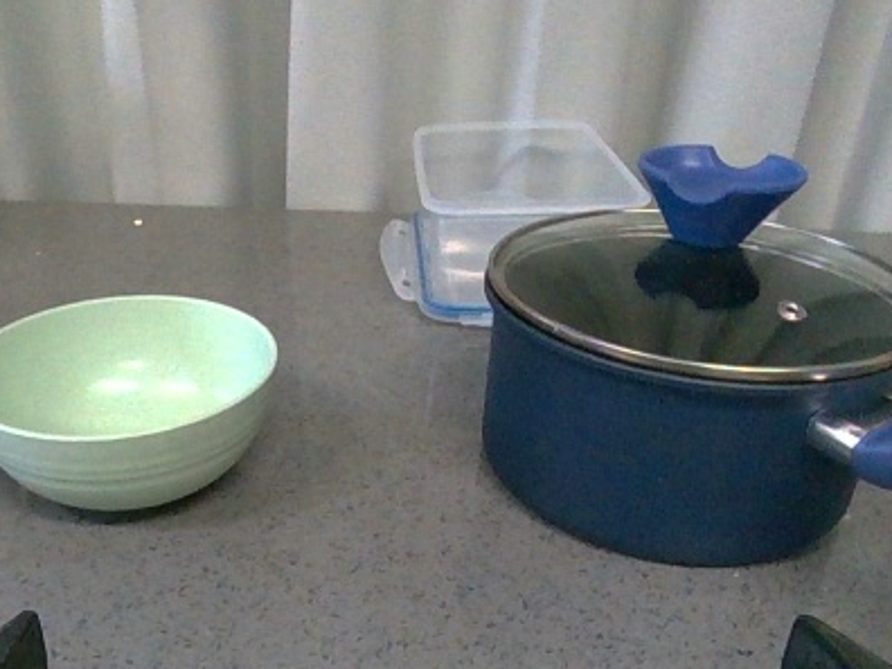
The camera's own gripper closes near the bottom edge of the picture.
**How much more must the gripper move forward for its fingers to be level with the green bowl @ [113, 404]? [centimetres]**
29.8

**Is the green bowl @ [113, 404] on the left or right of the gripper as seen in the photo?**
left

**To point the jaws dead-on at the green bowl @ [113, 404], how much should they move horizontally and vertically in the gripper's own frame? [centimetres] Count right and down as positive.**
[-10.8, 12.9]

